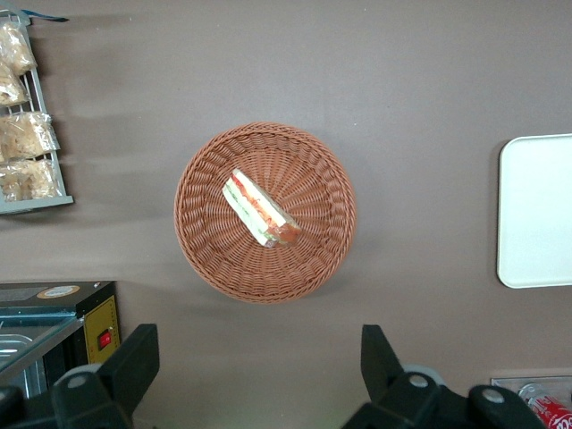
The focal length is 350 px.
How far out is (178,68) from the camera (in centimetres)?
57.7

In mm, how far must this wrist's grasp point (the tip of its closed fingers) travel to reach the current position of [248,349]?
521

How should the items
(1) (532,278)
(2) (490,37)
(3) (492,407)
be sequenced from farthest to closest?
1. (1) (532,278)
2. (2) (490,37)
3. (3) (492,407)

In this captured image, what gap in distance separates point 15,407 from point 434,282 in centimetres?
62.6

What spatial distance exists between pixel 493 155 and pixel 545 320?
0.316m

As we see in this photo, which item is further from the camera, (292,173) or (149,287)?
(149,287)

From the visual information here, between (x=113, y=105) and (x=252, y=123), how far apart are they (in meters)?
0.251

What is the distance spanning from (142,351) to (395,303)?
56.2 cm

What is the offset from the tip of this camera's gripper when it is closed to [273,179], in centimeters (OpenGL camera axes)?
(-1.4, 12.0, -42.4)

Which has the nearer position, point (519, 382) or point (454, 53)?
point (454, 53)

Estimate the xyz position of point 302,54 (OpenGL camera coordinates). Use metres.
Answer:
(0.023, 0.273, -0.570)

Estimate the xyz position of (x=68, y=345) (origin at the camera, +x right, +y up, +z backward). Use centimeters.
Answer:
(-33.0, -18.9, -51.6)

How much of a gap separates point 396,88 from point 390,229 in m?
0.238

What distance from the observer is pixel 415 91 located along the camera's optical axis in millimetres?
575

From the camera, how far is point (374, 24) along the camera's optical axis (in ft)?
1.843

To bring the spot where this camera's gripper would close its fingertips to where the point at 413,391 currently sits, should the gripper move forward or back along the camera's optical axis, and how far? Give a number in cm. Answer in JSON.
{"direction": "back", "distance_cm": 6.4}

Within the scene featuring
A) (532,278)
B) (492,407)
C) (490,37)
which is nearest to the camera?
(492,407)

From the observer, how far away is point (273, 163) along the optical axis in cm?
58.4

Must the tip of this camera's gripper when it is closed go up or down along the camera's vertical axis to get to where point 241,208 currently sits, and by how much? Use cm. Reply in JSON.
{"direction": "up", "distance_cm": 6.8}

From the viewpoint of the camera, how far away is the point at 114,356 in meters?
0.121

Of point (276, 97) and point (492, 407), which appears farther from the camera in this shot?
point (276, 97)

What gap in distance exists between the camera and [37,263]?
0.629 m

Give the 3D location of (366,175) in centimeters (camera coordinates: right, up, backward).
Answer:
(13.5, 7.5, -59.6)

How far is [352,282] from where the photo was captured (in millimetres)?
623

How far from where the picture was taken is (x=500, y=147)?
586 mm

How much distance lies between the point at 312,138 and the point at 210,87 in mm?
198

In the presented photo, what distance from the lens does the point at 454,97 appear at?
576 millimetres
